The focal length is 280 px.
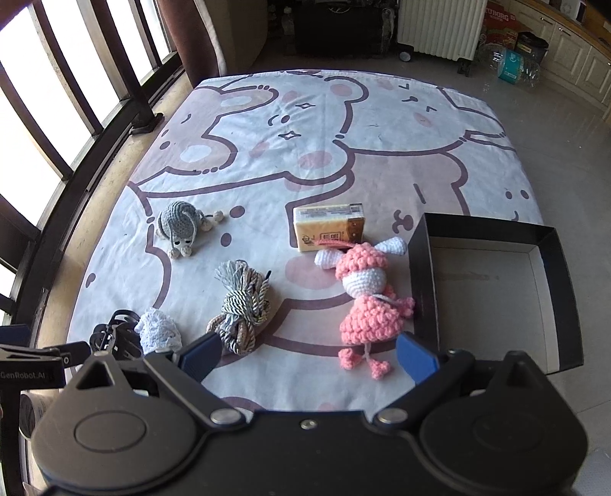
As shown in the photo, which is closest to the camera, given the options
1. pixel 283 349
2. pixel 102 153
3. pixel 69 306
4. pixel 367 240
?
pixel 283 349

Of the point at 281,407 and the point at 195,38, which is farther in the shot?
the point at 195,38

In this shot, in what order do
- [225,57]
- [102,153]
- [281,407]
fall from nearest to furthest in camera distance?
[281,407], [102,153], [225,57]

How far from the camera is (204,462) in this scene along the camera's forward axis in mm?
41

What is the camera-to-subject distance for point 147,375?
7.3 cm

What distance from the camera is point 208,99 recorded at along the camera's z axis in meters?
0.53

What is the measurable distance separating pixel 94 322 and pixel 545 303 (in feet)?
2.03

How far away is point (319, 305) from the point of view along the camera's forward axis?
0.31 meters

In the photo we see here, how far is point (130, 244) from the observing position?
1.198ft

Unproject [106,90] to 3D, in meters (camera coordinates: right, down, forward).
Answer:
(-0.486, -0.416, 0.446)

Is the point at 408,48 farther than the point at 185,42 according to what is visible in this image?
Yes

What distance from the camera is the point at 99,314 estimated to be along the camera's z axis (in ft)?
1.04

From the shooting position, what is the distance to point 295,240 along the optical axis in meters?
0.34

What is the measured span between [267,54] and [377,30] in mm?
476

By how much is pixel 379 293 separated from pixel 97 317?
0.38m

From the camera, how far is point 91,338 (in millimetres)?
256

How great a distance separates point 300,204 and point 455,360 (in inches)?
12.49

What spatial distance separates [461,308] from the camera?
29.6 cm

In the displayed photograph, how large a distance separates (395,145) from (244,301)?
337 mm

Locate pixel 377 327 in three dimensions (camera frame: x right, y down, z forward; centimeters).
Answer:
(5.9, 5.6, 24.7)

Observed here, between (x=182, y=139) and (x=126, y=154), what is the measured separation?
23.7 centimetres

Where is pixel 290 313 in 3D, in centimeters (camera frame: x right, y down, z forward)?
(-2.3, 5.3, 30.6)

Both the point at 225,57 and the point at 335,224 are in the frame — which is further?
the point at 225,57
